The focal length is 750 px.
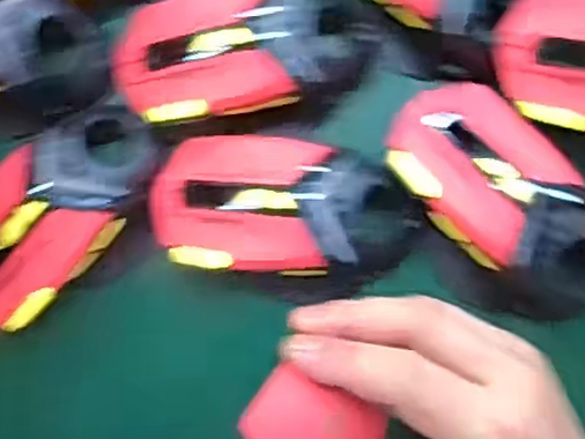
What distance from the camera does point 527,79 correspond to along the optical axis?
1.104 feet

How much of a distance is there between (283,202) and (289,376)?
79mm

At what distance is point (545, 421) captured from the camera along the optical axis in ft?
0.979

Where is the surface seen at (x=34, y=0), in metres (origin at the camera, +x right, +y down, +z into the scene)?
(-0.118, -0.100, 0.331)

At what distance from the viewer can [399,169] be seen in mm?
342

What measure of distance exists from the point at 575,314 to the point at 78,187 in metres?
0.239

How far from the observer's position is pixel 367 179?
33.8 centimetres

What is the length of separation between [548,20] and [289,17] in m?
0.116

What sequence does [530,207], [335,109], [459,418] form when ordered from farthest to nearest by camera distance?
[335,109] > [530,207] > [459,418]

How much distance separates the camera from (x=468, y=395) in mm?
282

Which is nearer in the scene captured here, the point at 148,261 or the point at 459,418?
the point at 459,418

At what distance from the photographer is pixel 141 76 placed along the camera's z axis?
349 millimetres

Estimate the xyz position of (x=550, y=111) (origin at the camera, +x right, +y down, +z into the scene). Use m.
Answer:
(0.116, -0.049, 0.336)

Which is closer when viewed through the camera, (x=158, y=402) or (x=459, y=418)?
(x=459, y=418)

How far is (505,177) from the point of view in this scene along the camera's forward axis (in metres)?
0.330

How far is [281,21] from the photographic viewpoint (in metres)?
0.333

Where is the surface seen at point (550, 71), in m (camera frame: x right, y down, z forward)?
(0.115, -0.067, 0.332)

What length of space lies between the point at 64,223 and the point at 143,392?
0.113 m

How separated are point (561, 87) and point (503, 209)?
6.1 centimetres

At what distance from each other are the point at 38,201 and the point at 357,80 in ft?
0.526

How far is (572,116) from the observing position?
333 mm

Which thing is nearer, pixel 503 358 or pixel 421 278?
pixel 503 358

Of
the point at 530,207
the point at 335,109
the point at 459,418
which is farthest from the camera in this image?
the point at 335,109
